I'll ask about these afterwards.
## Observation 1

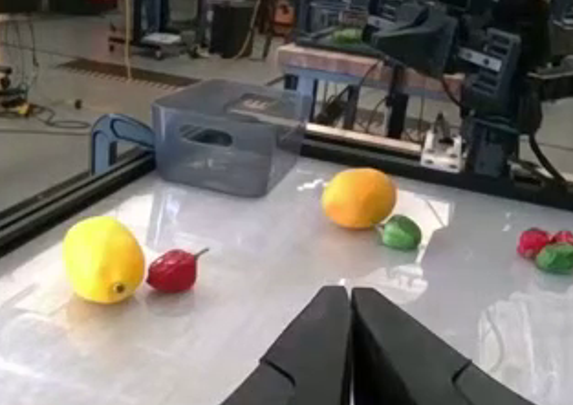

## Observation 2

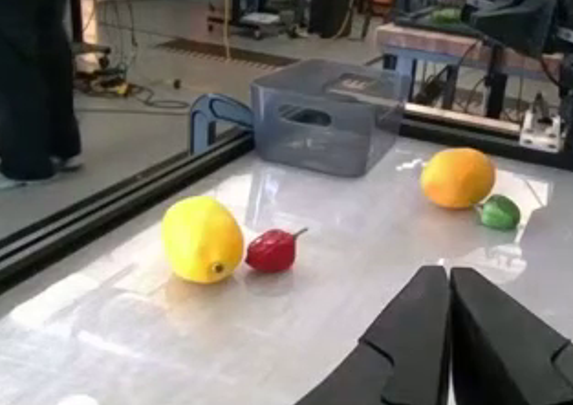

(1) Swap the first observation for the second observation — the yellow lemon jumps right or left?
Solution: Right
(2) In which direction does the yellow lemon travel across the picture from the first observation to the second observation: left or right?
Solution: Right
